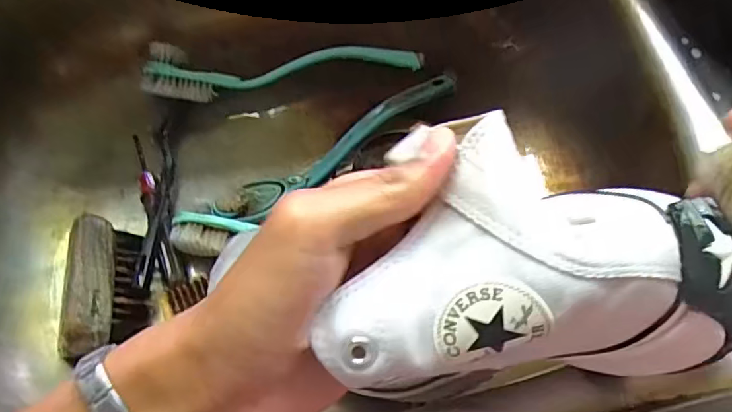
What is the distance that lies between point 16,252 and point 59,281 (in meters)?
0.038

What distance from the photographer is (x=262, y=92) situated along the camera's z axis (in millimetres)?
454

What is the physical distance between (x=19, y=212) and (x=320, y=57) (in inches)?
10.44

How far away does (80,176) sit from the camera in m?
0.414

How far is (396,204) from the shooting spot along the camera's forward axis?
177mm

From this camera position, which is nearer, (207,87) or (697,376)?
(697,376)

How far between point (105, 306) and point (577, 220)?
301mm

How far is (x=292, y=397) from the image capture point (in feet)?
0.617

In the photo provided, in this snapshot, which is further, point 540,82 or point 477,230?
point 540,82

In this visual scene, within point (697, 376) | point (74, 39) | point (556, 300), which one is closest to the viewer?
point (556, 300)

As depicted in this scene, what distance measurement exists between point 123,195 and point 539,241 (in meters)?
0.348

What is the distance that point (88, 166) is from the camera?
41.9 cm

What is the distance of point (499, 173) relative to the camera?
0.182m

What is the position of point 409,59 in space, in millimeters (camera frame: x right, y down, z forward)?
(39, -131, 463)

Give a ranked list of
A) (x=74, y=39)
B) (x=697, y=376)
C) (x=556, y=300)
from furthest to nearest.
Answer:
1. (x=74, y=39)
2. (x=697, y=376)
3. (x=556, y=300)

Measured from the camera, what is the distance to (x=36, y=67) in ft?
1.260

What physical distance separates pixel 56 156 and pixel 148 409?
29.7 cm

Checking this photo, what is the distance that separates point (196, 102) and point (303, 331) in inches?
12.51

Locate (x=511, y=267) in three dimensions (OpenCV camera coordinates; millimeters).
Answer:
(47, 20, 167)

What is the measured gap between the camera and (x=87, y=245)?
0.352 meters

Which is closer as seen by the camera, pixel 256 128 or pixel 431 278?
pixel 431 278

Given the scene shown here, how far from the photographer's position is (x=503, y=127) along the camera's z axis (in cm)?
19.1

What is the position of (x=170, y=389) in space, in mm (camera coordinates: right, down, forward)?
(-67, 62, 176)
